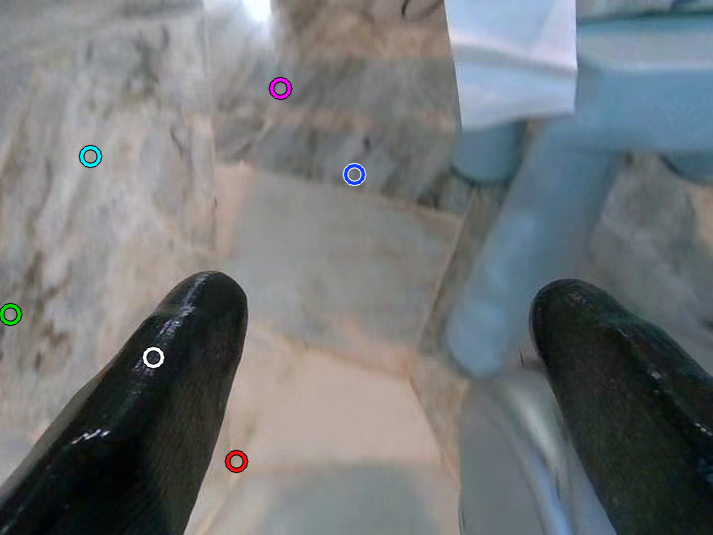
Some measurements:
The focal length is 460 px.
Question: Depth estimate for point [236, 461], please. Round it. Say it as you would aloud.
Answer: forty-one centimetres

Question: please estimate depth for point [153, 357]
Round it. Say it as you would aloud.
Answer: seven centimetres

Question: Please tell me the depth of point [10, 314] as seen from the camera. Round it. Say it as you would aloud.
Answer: fifty-four centimetres

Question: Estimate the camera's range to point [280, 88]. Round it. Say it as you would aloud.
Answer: seventy-five centimetres

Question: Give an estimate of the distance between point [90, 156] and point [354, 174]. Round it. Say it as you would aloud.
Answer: forty-three centimetres

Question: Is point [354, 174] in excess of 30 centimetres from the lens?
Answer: yes

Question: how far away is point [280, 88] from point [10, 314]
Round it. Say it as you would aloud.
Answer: fifty centimetres

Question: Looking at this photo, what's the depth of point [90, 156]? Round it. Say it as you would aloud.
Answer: seventy centimetres

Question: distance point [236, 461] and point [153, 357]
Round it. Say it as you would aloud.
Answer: thirty-nine centimetres

